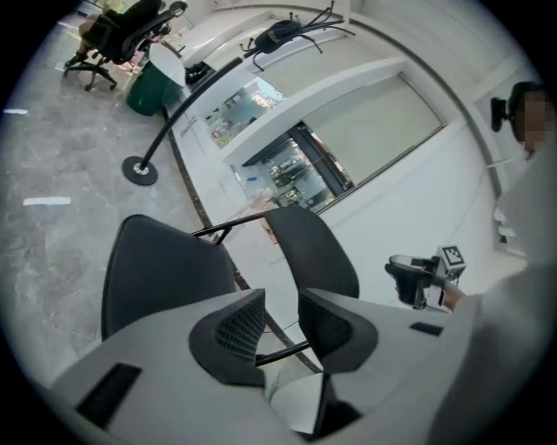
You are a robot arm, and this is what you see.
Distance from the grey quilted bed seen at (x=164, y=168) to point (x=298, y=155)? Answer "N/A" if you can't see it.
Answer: N/A
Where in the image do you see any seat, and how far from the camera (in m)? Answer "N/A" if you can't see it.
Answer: (x=160, y=269), 0.249 m
